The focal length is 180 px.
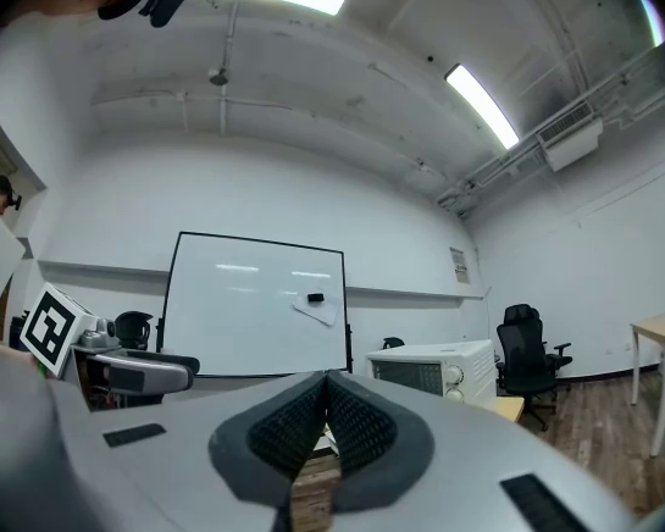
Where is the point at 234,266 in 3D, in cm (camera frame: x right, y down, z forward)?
(-60.7, -0.1, 106.8)

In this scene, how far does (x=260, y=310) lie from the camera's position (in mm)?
1047

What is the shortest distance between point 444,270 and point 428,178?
1.299m

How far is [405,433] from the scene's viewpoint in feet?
0.148

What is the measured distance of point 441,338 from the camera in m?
1.937

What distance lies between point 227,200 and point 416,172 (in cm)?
214.7

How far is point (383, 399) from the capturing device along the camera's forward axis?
0.230ft

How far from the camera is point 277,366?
97.6 cm

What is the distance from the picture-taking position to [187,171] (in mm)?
1287

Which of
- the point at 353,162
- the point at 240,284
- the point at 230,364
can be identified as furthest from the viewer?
the point at 353,162

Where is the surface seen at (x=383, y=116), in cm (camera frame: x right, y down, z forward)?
(57.2, -168.8, 174.0)

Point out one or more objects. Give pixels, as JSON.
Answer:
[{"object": "toaster oven", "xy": [436, 366]}]

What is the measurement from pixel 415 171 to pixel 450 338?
2165 mm

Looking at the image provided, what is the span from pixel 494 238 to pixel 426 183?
4.790ft

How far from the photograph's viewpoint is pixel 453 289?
2129 mm

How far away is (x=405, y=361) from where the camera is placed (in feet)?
1.731

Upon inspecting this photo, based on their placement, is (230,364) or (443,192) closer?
(230,364)

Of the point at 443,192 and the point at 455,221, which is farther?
the point at 455,221
